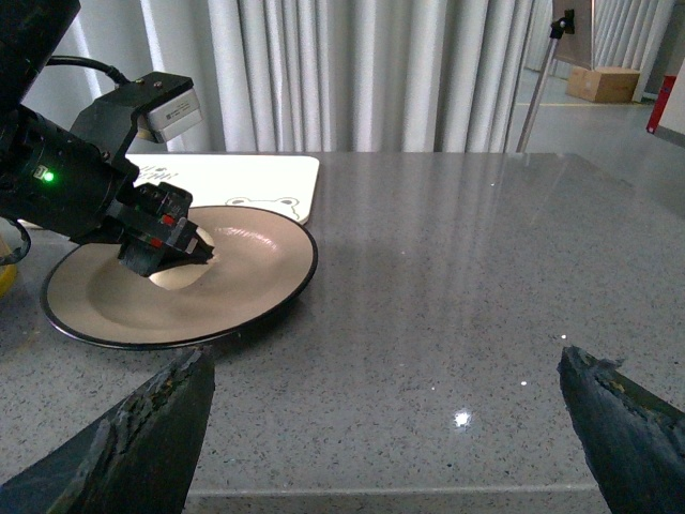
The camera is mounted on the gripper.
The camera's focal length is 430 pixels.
How much do the fingers need to go left or right to get in line with the plate at (258, 290)?
A: left 8.3 cm B: right 8.3 cm
A
In the approach direction, what's the distance between the fingertips and the plate at (258, 290)?
A: 15.4 cm B: 23.6 cm C: 10.1 cm
B
